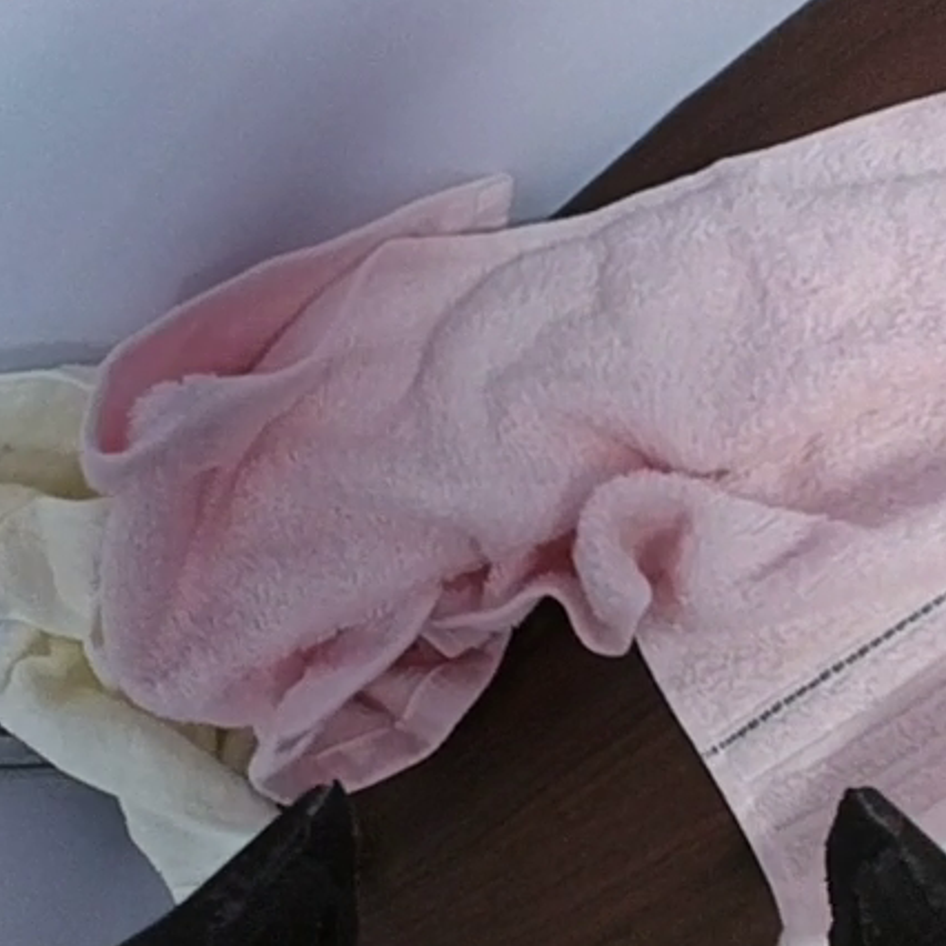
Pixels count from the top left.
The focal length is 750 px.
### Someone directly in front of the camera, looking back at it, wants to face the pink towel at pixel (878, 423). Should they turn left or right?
left

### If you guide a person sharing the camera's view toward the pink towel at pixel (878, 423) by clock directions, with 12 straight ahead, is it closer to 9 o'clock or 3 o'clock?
3 o'clock

